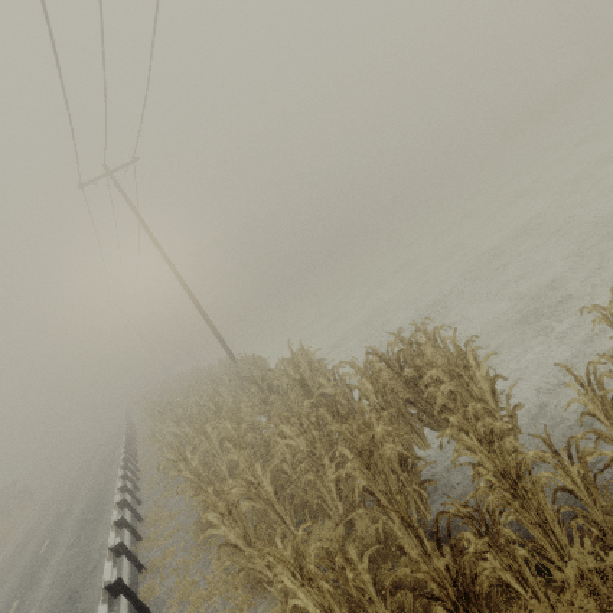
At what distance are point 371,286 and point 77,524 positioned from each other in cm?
1902

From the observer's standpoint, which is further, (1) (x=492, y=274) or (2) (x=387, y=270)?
(2) (x=387, y=270)

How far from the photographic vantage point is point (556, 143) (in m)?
31.4

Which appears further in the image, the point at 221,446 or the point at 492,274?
the point at 492,274

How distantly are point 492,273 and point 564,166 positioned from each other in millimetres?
12510

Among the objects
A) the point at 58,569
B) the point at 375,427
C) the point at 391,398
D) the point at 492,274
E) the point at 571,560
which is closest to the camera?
the point at 571,560

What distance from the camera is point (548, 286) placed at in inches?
414

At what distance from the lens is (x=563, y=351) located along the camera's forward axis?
25.4 feet

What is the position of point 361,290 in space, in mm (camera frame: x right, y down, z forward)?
(3706, -1058, 30007)

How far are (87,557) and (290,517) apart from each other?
9.67 meters

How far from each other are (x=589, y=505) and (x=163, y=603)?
7.97 meters

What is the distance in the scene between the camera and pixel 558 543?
3982mm

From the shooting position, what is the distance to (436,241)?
92.0 ft

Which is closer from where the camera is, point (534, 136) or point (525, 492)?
point (525, 492)

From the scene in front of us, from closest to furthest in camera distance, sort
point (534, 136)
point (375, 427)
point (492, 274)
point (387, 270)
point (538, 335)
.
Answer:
point (375, 427)
point (538, 335)
point (492, 274)
point (387, 270)
point (534, 136)

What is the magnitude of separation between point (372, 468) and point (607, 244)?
28.1ft

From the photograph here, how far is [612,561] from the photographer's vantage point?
11.9 ft

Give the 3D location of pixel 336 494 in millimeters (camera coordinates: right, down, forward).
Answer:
(511, 2959, 7344)

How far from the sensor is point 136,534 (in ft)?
41.2

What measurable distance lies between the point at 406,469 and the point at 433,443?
1.92 m

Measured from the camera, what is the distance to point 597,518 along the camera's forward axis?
425 centimetres

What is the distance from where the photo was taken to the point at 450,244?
23670 millimetres
